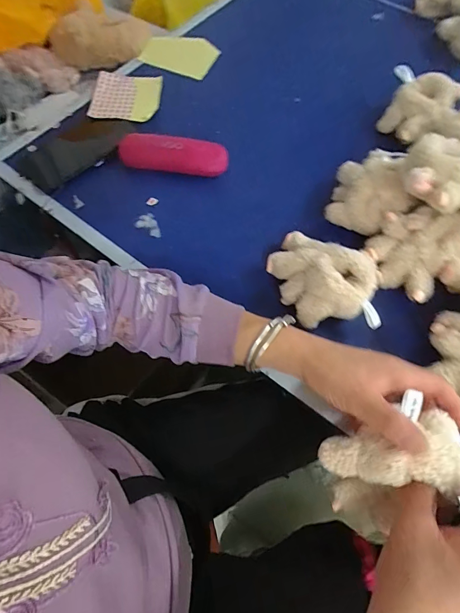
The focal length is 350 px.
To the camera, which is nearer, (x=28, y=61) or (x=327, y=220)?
(x=327, y=220)

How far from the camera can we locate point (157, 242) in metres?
0.45

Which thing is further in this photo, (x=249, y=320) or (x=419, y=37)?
(x=419, y=37)

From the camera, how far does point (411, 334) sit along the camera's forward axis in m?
0.48

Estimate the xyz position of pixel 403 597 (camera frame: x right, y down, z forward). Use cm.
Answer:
(11.3, 18.8, 22.5)

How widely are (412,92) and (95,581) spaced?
66.7 centimetres

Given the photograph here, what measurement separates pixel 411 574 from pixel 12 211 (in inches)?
23.31

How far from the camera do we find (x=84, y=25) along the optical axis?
1.800 ft

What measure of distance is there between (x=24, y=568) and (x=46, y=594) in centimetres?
2.2

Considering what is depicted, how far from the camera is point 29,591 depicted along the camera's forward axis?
193 millimetres

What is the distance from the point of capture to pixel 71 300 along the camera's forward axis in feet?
0.99

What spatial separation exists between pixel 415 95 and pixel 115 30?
479 mm

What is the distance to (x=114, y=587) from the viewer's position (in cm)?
25.9

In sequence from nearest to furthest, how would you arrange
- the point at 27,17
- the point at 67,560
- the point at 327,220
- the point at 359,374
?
1. the point at 67,560
2. the point at 359,374
3. the point at 327,220
4. the point at 27,17

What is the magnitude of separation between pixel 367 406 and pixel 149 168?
411 millimetres

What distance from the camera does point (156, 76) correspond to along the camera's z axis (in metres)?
0.58

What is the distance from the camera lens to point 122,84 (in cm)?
57.6

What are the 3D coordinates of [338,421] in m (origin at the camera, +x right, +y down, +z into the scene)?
(0.112, 0.119, 0.358)

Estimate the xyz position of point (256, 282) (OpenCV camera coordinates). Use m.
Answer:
(0.033, -0.029, 0.430)

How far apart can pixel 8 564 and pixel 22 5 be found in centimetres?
69.9

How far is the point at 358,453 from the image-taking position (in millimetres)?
281

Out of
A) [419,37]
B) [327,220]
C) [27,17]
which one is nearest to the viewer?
[327,220]

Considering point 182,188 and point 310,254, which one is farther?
point 182,188
